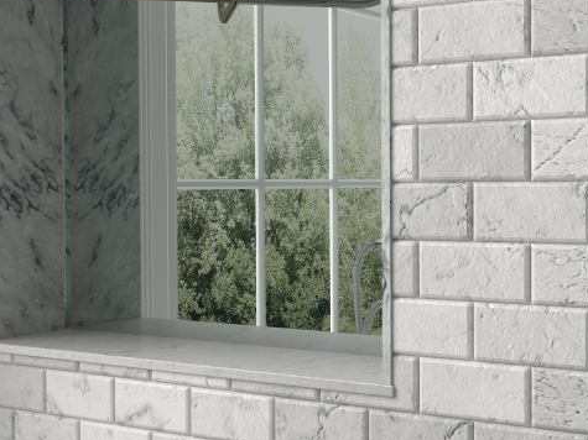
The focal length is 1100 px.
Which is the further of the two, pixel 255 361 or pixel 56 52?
pixel 56 52

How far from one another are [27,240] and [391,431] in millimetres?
731

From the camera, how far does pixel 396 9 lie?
50.2 inches

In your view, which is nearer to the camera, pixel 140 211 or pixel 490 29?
pixel 490 29

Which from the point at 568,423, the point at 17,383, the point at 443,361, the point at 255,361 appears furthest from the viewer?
the point at 17,383

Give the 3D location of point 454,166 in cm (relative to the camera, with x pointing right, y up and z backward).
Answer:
(18, 6, -124)

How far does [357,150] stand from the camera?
4.96 ft

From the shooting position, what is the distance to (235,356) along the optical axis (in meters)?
1.51

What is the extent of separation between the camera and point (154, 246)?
5.61 ft

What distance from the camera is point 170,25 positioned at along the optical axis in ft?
5.51

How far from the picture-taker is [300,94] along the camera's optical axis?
1558 mm

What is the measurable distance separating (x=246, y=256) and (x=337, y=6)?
38 cm

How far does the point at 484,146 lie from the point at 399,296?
20cm

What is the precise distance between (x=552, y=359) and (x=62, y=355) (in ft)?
2.36

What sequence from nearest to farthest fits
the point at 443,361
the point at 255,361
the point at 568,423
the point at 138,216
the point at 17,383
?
the point at 568,423 < the point at 443,361 < the point at 255,361 < the point at 17,383 < the point at 138,216

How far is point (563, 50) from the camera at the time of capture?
1167mm

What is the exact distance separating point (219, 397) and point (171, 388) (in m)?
0.08

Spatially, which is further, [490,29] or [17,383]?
[17,383]

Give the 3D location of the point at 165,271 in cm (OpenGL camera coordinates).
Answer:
(-20, -8, -170)

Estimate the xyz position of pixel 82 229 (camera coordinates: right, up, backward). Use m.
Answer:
(-0.35, -0.02, -1.79)

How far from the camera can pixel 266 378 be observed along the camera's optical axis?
138cm

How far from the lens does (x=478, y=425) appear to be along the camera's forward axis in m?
1.23

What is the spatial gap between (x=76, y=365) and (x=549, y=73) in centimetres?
79
